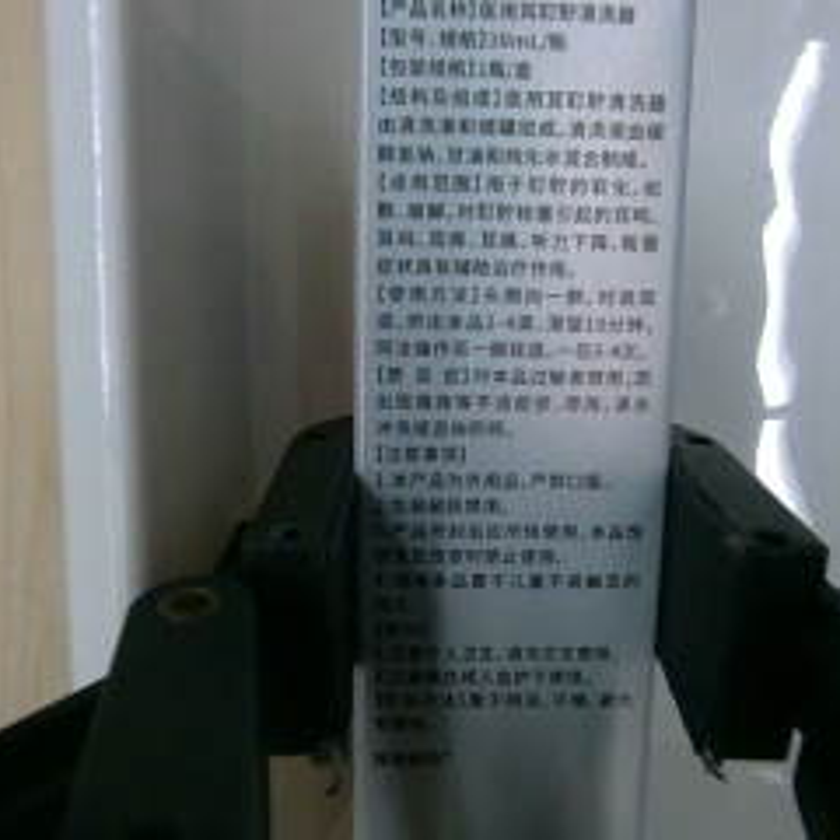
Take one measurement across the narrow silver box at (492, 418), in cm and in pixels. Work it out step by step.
Real size ≈ 3.4 cm
Opposite edges: (356, 415), (667, 423)
Size in the image = √((667 - 356)² + (423 - 415)²) = 311 px
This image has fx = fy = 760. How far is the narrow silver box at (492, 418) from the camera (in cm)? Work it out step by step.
Depth = focal length · real size / size in the image = 760 · 3.4 / 311 = 8.3 cm
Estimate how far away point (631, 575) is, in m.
0.085
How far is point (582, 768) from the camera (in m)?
0.087
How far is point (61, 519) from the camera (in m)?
0.206
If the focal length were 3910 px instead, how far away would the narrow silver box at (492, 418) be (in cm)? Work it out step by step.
Depth = focal length · real size / size in the image = 3910 · 3.4 / 311 = 42.7 cm
